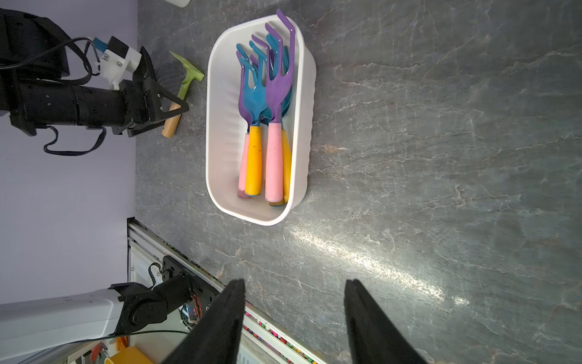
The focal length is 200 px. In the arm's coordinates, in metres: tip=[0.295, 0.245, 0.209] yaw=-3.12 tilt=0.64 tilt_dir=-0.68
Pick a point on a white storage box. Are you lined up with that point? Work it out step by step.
White storage box: pixel (225, 123)
Going straight down, the gripper lands at: (368, 210)
Error right in the image: about -0.220 m
Error up in the image: about 0.117 m
Image right, in the arm's axes = (cos(yaw), sin(yaw)) = (cos(-3.12), sin(-3.12)) = (-1.000, -0.022)
Image up, in the arm's axes = (-sin(yaw), cos(yaw)) = (0.022, -1.000)
Move = error right * image right + error up * image up = -0.220 * (-1.000, -0.022) + 0.117 * (0.022, -1.000) = (0.223, -0.112) m
Goal = tip + move = (0.295, 0.245) + (0.223, -0.112) = (0.518, 0.133) m
Distance to move = sqrt(0.223^2 + (-0.112)^2) = 0.250 m
Lined up (within 0.02 m)? 0.250 >= 0.02, so no
